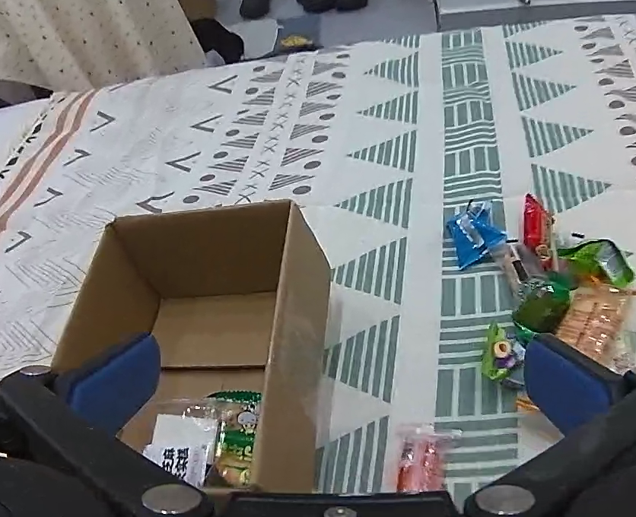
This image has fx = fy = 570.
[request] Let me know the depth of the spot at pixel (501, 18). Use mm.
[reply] 1496
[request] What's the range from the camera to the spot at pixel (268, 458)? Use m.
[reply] 0.266
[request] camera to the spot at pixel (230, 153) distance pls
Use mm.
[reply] 635
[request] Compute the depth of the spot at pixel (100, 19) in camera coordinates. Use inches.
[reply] 35.9
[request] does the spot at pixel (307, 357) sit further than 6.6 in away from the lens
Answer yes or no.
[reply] yes
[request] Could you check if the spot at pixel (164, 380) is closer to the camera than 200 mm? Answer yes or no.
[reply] no
